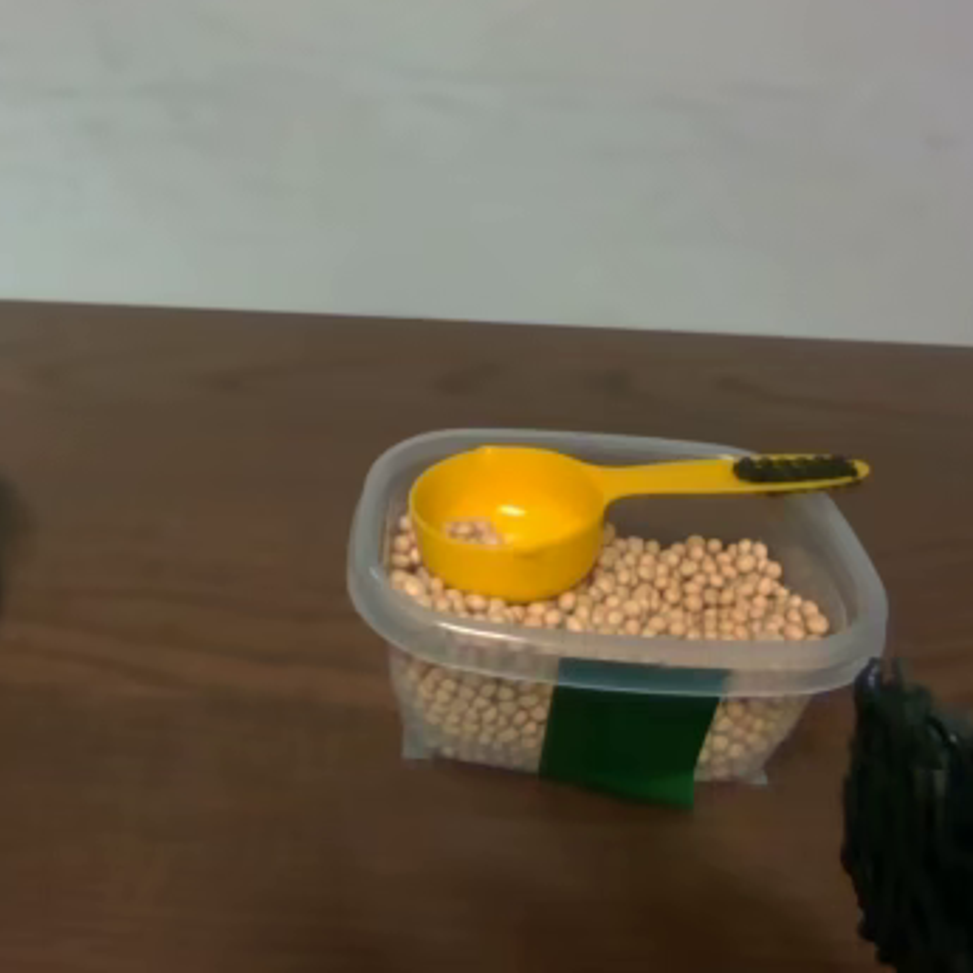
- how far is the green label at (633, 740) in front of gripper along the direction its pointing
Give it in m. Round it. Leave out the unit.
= 0.14
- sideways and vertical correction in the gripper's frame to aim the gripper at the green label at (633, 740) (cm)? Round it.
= right: 8 / down: 12
